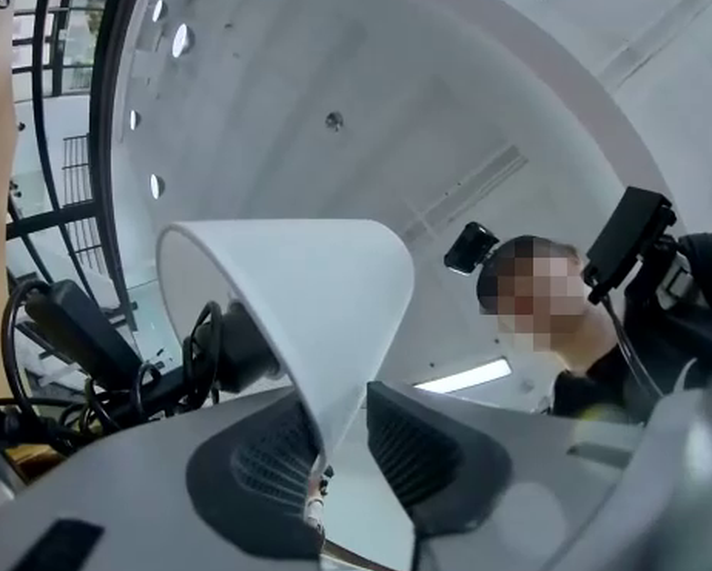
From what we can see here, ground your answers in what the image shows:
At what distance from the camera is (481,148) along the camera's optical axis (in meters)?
1.807

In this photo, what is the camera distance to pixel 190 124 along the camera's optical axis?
3.561 m

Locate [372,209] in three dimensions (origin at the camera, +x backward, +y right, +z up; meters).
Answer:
(-2.607, 0.195, 0.881)

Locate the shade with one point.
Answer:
[302, 295]

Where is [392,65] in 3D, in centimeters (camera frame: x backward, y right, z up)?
(-187.5, 43.4, 230.5)

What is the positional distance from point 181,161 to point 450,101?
17.726 ft

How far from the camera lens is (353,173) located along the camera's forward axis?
2567 mm

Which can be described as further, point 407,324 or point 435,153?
point 407,324

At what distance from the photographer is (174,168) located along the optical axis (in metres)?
4.104

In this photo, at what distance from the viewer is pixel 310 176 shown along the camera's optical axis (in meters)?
2.880

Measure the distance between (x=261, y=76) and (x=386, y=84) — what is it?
7.019 feet

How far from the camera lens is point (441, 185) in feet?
6.985

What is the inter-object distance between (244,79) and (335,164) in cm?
243.1

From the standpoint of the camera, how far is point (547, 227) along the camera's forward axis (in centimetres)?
171.3

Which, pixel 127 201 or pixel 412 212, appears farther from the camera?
pixel 127 201

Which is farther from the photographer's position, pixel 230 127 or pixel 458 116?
pixel 230 127

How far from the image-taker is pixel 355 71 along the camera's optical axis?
2075 mm

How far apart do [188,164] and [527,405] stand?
6792 mm
